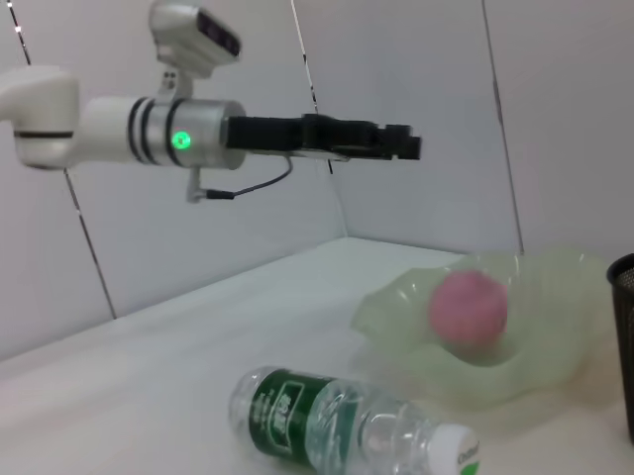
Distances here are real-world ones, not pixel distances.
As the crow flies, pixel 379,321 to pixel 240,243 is 50.8 centimetres.
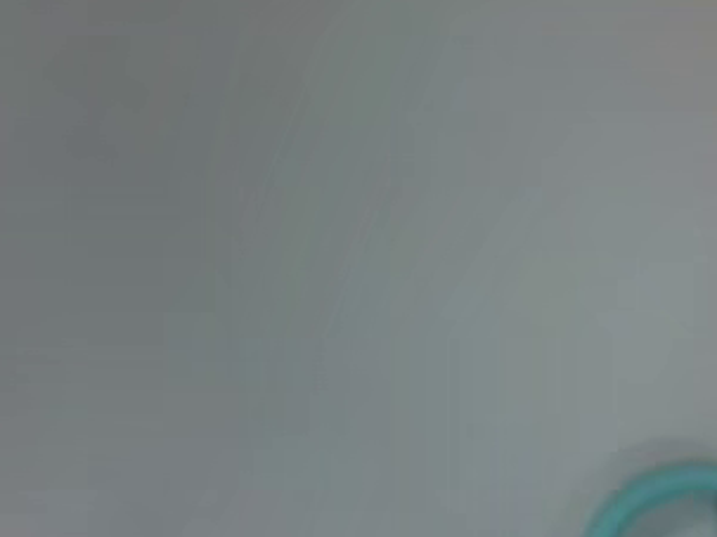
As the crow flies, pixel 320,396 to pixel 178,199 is 3.6 centimetres.
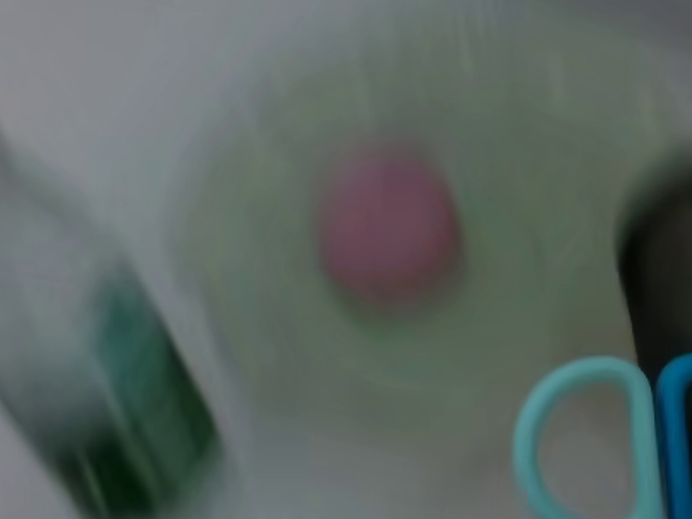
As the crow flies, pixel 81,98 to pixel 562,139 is 43.7 centimetres.
